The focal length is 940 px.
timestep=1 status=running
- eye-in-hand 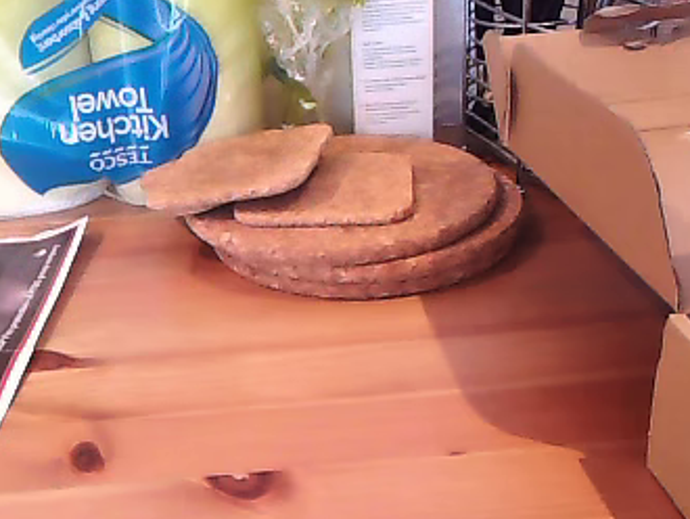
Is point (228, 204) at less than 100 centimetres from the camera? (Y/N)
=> Y
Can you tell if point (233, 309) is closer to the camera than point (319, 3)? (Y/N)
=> Y
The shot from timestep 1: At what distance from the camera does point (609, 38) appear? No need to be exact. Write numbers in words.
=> fifty-five centimetres
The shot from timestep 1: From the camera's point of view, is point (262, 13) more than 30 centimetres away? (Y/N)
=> Y
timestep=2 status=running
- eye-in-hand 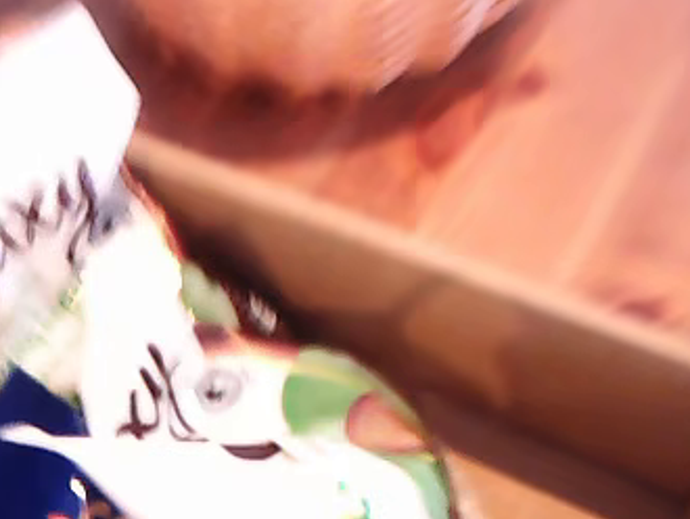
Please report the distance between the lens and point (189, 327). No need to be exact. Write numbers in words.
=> twenty-three centimetres
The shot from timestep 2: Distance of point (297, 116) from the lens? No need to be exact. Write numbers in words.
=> thirty-six centimetres
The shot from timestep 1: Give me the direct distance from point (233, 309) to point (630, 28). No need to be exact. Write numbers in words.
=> twenty-seven centimetres
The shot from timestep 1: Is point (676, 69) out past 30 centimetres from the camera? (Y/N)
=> Y
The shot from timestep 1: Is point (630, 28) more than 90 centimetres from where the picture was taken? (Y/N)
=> N
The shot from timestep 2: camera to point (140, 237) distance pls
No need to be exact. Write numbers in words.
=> twenty-five centimetres
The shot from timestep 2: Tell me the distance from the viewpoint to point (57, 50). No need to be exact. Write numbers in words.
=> twenty-four centimetres
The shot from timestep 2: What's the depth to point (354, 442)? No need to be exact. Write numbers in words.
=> twenty centimetres
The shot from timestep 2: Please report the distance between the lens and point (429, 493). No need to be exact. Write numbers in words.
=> nineteen centimetres
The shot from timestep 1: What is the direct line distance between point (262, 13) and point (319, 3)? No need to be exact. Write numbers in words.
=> four centimetres
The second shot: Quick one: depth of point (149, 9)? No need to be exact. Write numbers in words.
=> thirty-one centimetres
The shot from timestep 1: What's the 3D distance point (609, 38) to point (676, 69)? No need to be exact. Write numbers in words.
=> four centimetres
